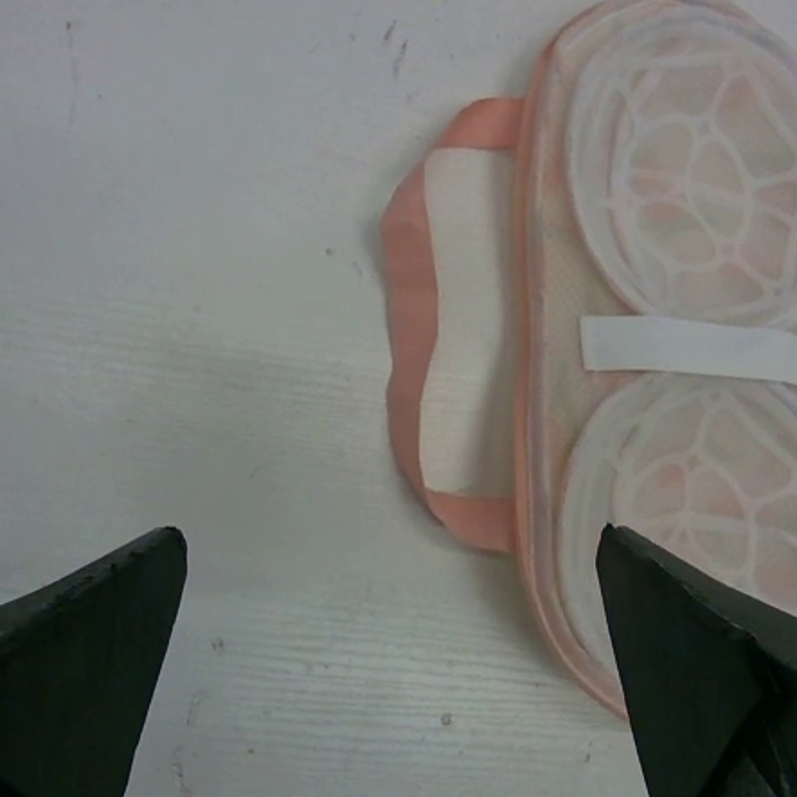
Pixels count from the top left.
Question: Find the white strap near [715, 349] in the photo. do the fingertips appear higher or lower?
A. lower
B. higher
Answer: A.

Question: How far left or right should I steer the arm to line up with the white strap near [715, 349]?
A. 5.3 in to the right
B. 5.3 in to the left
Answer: A.

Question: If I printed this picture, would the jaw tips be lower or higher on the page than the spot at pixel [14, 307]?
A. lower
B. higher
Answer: A.

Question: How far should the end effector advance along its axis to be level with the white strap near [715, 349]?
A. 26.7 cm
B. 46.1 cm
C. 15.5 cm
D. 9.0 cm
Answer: C.

